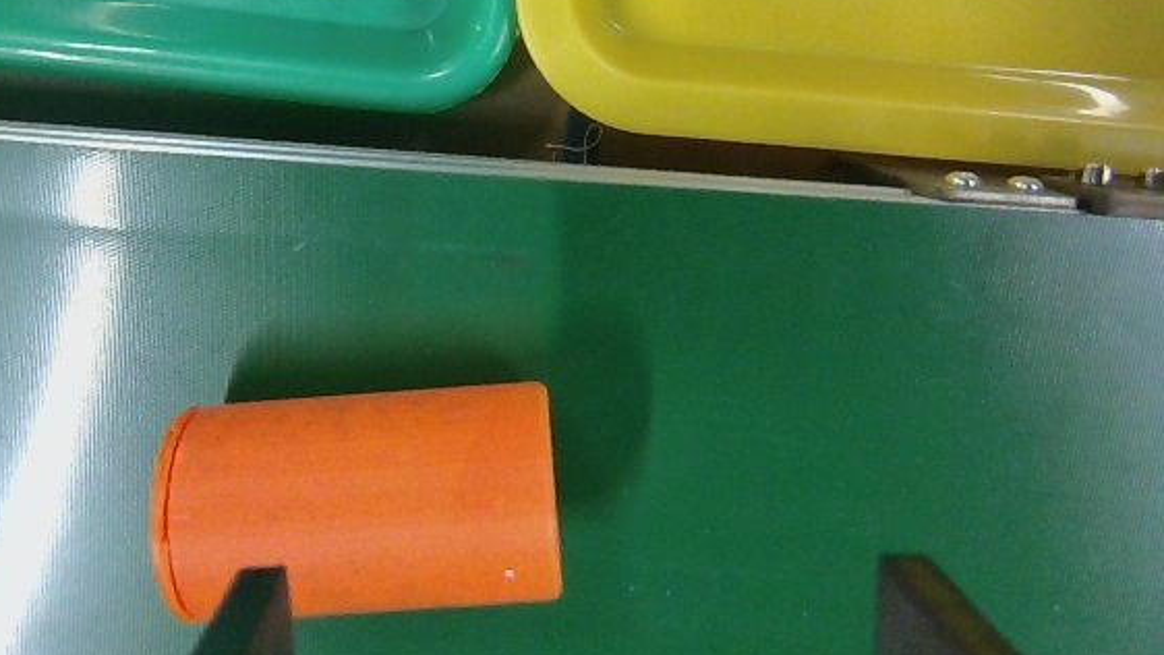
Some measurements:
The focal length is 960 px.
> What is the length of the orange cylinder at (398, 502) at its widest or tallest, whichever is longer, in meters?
0.08 meters
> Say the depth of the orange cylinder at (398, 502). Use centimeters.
19 centimeters
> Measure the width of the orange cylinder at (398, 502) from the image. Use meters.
0.04 meters
